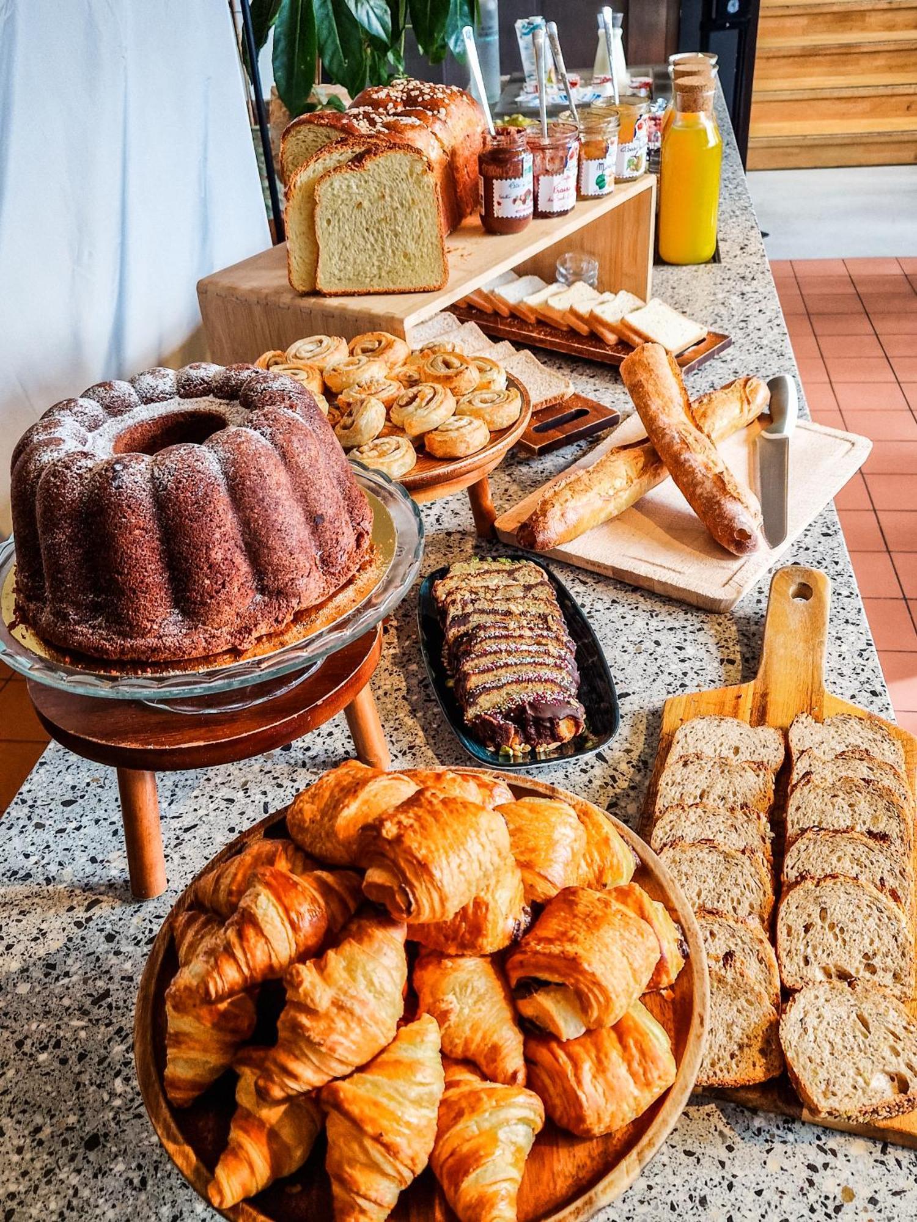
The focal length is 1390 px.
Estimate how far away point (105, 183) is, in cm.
163.7
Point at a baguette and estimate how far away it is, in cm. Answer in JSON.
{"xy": [631, 470], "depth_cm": 129.8}
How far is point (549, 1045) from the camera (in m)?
0.714
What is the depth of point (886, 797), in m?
0.943
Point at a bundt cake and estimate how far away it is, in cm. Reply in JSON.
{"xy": [182, 514], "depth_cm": 89.4}
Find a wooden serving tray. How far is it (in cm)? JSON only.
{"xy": [579, 342], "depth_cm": 166.2}
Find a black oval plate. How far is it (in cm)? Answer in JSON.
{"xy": [588, 682], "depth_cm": 109.2}
